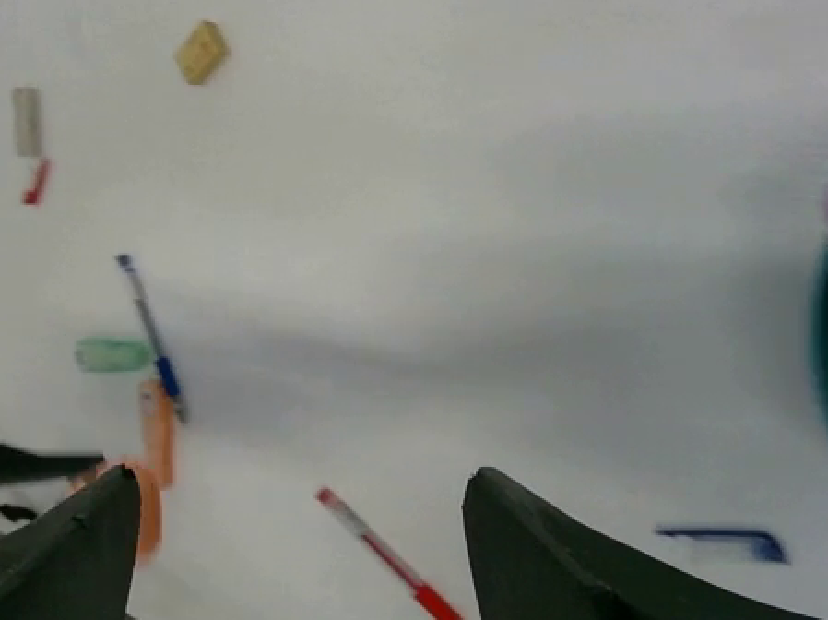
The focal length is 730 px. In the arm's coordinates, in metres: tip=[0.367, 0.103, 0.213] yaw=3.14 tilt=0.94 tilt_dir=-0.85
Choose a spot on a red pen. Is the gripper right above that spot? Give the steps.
Red pen: pixel (443, 613)
Where the gripper would land: (651, 343)
Gap right in the image ≈ -0.100 m
Gap up in the image ≈ -0.167 m
Image right, in the arm's axes = (cos(yaw), sin(yaw)) = (cos(3.14), sin(3.14)) = (-1.000, 0.002)
Image up, in the arm's axes = (-sin(yaw), cos(yaw)) = (-0.002, -1.000)
Move = gap right × image right + gap up × image up = -0.100 × (-1.000, 0.002) + (-0.167) × (-0.002, -1.000) = (0.100, 0.167) m
Goal = tip + move = (0.367, 0.103) + (0.100, 0.167) = (0.467, 0.270) m
Length of the move = √(0.100² + 0.167²) = 0.195 m
Lined up (within 0.02 m)? 0.195 ≥ 0.02, so no
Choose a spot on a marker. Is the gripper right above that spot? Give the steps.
Marker: pixel (165, 369)
Where the gripper would land: (651, 343)
Gap right in the image ≈ -0.333 m
Gap up in the image ≈ -0.054 m
Image right, in the arm's axes = (cos(yaw), sin(yaw)) = (cos(3.14), sin(3.14)) = (-1.000, 0.002)
Image up, in the arm's axes = (-sin(yaw), cos(yaw)) = (-0.002, -1.000)
Move = gap right × image right + gap up × image up = -0.333 × (-1.000, 0.002) + (-0.054) × (-0.002, -1.000) = (0.333, 0.053) m
Goal = tip + move = (0.367, 0.103) + (0.333, 0.053) = (0.700, 0.156) m
Length of the move = √(0.333² + 0.053²) = 0.337 m
Lined up (within 0.02 m)? 0.337 ≥ 0.02, so no
